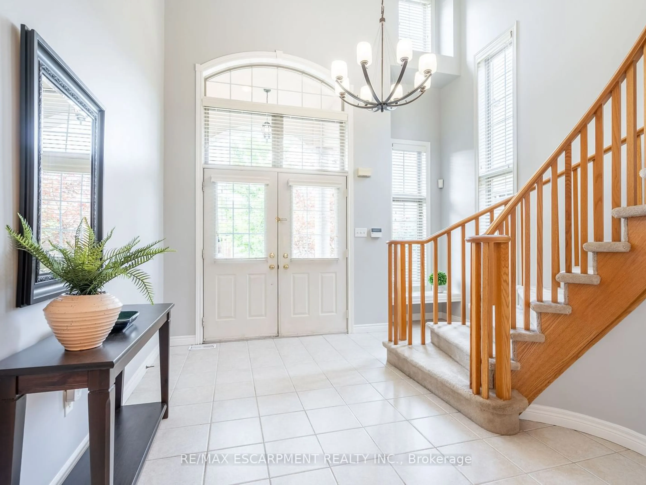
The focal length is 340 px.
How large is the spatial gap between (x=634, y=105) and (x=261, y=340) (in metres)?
3.84

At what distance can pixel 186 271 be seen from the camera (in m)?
3.91

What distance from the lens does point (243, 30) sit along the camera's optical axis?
4.08 metres

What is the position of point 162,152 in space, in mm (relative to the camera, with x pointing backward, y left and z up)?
(-3794, 1782, 1000)

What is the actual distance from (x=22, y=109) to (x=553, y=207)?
277 cm

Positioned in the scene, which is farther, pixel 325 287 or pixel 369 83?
pixel 325 287

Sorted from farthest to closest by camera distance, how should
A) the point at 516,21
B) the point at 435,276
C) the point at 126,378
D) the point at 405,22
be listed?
the point at 405,22 > the point at 516,21 > the point at 435,276 > the point at 126,378

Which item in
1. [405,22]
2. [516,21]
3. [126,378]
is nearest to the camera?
[126,378]

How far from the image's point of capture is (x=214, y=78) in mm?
4115

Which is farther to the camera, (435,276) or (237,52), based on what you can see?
(237,52)

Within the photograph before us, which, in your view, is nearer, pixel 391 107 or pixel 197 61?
pixel 391 107

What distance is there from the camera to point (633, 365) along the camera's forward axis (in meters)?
1.89

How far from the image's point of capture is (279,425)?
85.8 inches

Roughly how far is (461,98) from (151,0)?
12.9 feet

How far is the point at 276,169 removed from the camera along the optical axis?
414 cm

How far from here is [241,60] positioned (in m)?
4.08

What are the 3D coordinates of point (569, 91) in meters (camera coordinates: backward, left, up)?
(-3.23, -2.37, 1.45)

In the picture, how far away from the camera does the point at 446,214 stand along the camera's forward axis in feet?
16.5

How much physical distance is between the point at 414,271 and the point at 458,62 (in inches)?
119

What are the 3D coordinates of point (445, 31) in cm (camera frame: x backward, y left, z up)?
(-493, -179, 308)

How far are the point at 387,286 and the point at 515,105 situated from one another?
250 cm

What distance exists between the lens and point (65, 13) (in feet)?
5.59

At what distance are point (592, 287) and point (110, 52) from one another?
134 inches
